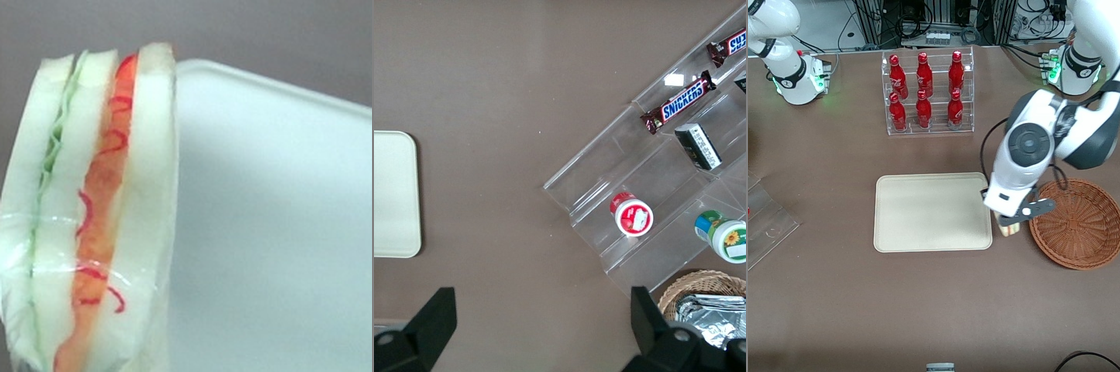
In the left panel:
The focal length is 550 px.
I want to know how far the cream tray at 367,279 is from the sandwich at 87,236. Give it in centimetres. Straight line: 29.7cm.
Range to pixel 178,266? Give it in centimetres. About 38.4cm from the camera.
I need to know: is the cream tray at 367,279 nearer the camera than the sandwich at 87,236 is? no
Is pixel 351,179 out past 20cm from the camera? yes
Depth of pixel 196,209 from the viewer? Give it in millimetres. 376mm, roughly.
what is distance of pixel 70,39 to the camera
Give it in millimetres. 347mm or so.
